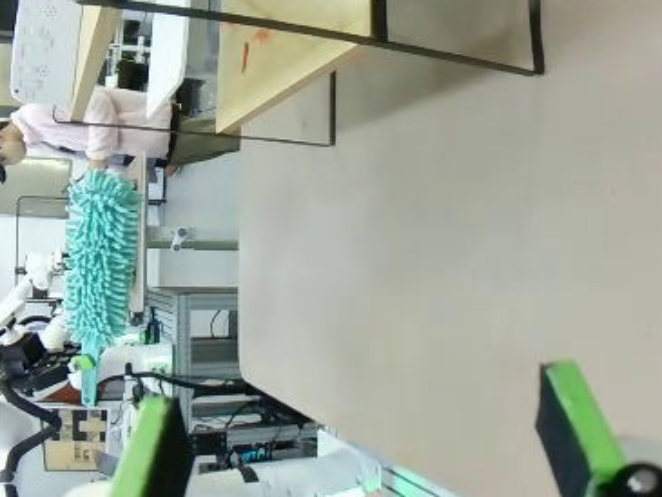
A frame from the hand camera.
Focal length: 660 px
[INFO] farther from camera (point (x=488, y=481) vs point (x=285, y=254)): Point (x=285, y=254).
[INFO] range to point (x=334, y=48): 48 cm.
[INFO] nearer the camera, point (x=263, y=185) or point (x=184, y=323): Point (x=263, y=185).
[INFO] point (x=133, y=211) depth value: 84 cm.
